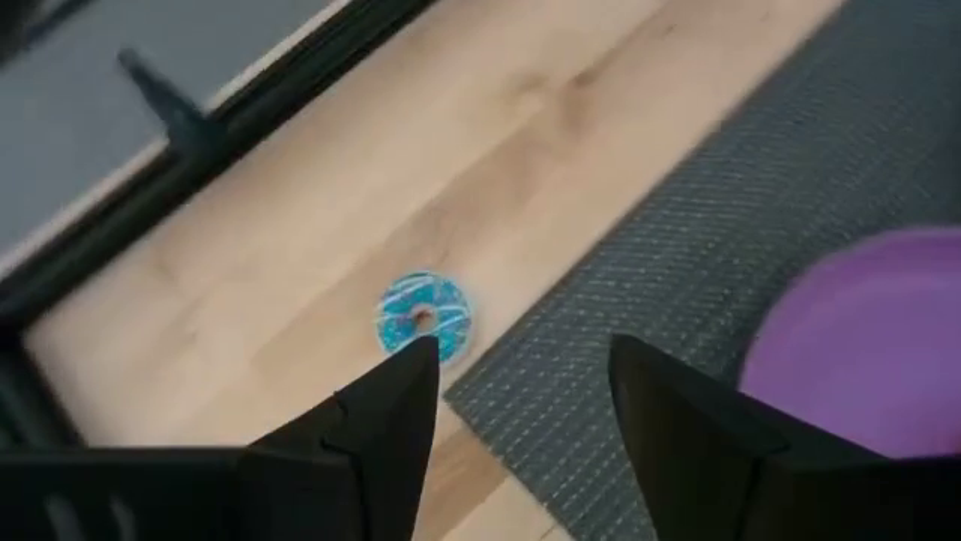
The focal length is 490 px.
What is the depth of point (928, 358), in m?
0.220
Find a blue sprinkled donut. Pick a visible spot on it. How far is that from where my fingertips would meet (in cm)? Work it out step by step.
Where the fingertips would meet: at (529, 361), depth ~ 11.0 cm
Blue sprinkled donut: at (422, 295), depth ~ 23.0 cm
Ahead = object depth - fingertip depth = 23.0 - 11.0 = 12.0 cm
Right of the fingertips ~ -3.9 cm
Down from the fingertips ~ -1.0 cm
Straight-line distance = sqrt(ahead**2 + right**2 + down**2) = sqrt(12.0**2 + (-3.9)**2 + (-1.0)**2) = 12.7 cm
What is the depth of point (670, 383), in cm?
7.8
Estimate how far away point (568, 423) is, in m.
0.228
